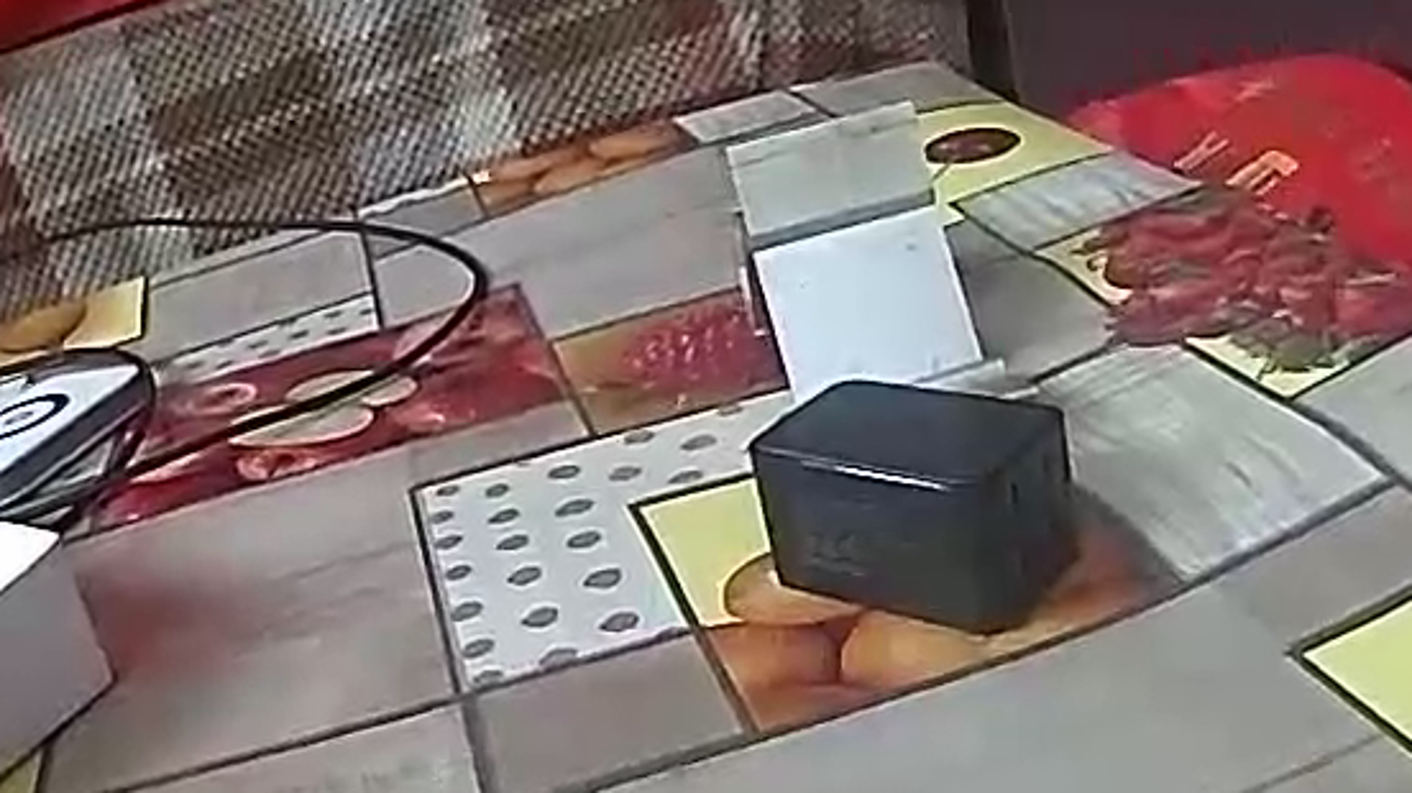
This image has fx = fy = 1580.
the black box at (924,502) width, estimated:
5cm
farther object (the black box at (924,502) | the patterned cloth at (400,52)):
the patterned cloth
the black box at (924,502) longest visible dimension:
7cm
